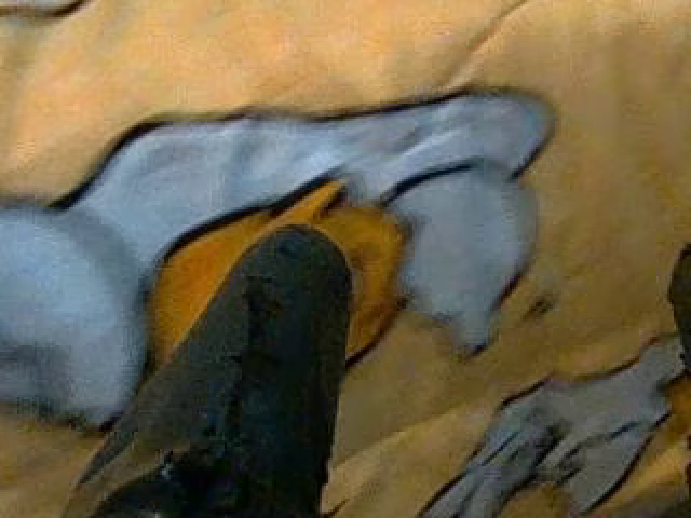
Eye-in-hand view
How far is the spot at x=160, y=113 from where the picture was taken? Roughly is fine. Answer in a sentence.
=> The camera sees the spot at x=160, y=113 at a depth of 39 cm.
What distance separates the spot at x=335, y=145 from the camera? Roughly is fine. Answer in a sentence.
=> The camera's distance to the spot at x=335, y=145 comes out to 41 cm.
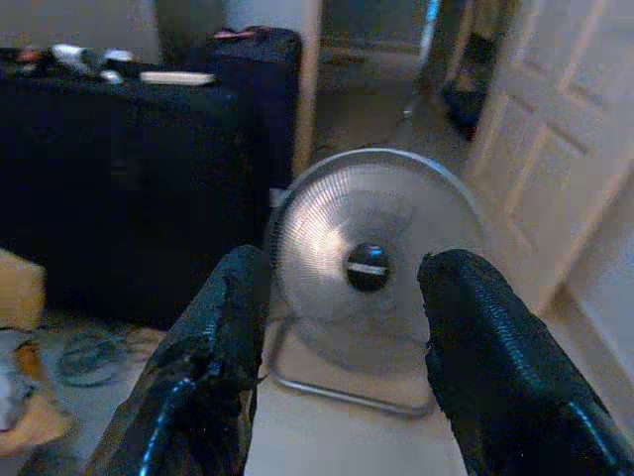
How far is the spot at x=581, y=156 from where the picture was taken? Roughly is fine. Answer in a sentence.
=> The camera sees the spot at x=581, y=156 at a depth of 97 cm.
What distance separates the spot at x=401, y=182 from the camera? Roughly is fine. Answer in a sentence.
=> The camera's distance to the spot at x=401, y=182 comes out to 75 cm.
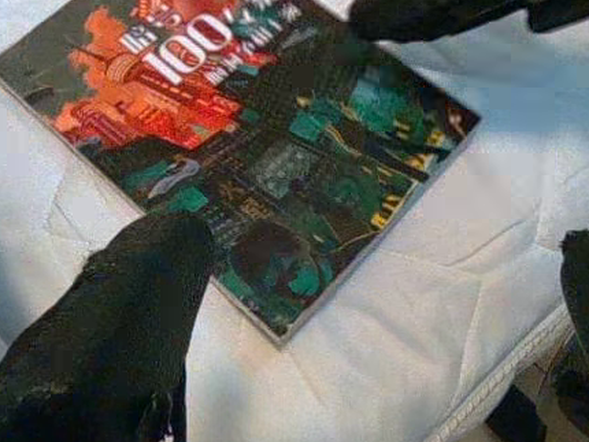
How far is the spot at x=30, y=85 from where the picture was taken? Roughly is fine. Answer in a sentence.
=> The camera sees the spot at x=30, y=85 at a depth of 28 cm.
What distance separates the spot at x=48, y=127 from the camera? Roughly is fine. Answer in a sentence.
=> The camera's distance to the spot at x=48, y=127 comes out to 27 cm.
